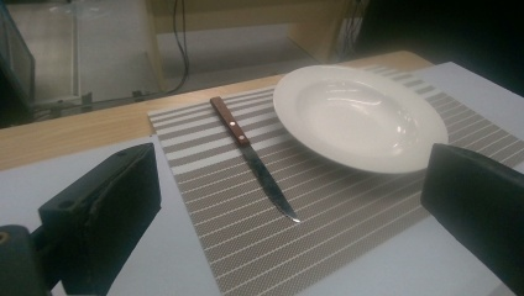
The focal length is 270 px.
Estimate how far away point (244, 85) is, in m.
0.443
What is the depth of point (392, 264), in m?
0.232
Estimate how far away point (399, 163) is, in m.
0.281
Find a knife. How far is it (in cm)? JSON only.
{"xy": [256, 163], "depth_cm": 29.7}
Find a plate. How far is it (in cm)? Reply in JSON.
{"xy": [359, 117], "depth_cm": 36.8}
